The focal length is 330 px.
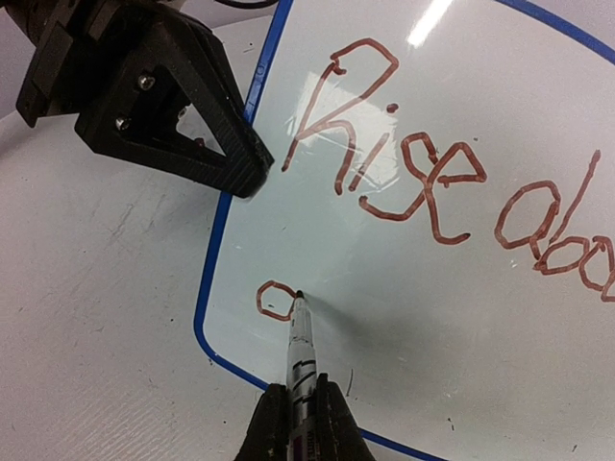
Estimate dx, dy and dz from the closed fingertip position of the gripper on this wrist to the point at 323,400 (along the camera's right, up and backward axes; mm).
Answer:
(4, 6, 14)

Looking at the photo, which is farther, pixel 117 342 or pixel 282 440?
pixel 117 342

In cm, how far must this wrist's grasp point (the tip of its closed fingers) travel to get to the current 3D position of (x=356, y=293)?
5.2

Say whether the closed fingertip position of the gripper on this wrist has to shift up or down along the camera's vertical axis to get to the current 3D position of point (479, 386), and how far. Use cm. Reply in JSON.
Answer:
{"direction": "down", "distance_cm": 1.8}

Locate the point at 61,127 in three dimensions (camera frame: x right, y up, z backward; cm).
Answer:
(-31.1, 13.6, -34.2)

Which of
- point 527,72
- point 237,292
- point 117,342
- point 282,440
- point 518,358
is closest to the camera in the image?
point 282,440

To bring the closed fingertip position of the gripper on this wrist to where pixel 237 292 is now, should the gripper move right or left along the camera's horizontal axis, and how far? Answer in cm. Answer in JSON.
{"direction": "left", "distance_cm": 3.2}

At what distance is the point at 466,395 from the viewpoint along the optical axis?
12.5cm

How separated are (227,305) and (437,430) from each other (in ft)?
0.403

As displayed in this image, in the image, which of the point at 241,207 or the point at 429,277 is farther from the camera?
the point at 241,207

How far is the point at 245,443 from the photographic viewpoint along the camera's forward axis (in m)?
0.063

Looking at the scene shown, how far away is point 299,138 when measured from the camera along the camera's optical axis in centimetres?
12.7

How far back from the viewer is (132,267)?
23.2 cm

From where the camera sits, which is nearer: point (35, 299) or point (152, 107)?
point (152, 107)

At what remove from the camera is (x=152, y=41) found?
4.15 inches

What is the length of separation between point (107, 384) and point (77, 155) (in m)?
0.261

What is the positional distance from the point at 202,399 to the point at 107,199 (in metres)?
0.200

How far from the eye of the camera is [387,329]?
0.132 meters

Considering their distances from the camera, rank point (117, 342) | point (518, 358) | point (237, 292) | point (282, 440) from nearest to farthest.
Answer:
point (282, 440)
point (518, 358)
point (237, 292)
point (117, 342)

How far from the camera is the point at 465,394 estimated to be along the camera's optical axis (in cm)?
12.5

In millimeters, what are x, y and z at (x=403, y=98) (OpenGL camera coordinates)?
(38, 49, -111)

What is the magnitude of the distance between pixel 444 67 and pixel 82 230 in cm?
28.9

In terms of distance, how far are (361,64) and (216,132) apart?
0.062 metres

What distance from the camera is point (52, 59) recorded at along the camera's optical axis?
0.091 m

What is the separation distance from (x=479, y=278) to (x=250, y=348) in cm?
11.2

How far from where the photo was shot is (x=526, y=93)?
9.6 centimetres

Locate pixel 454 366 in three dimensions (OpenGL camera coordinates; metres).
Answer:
(0.067, -0.059, -0.125)
